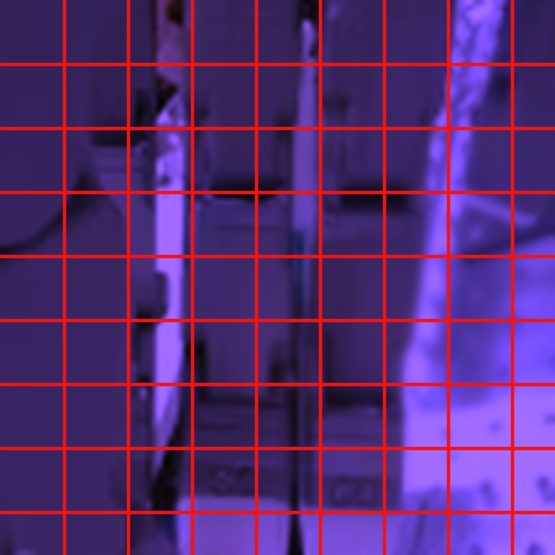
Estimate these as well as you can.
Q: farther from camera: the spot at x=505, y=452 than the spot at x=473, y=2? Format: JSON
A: {"estimate": false}
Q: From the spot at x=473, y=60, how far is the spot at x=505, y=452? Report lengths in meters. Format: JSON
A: {"estimate_m": 0.285}
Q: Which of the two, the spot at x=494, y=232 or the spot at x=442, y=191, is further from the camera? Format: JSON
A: {"estimate": "spot at x=442, y=191"}
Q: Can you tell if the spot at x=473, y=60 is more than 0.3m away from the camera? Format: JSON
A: {"estimate": true}
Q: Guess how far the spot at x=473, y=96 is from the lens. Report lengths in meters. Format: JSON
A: {"estimate_m": 0.523}
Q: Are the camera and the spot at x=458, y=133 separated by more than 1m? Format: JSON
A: {"estimate": false}
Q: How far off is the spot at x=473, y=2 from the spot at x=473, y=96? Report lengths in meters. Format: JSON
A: {"estimate_m": 0.105}
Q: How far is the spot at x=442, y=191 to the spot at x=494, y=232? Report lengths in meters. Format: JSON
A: {"estimate_m": 0.076}
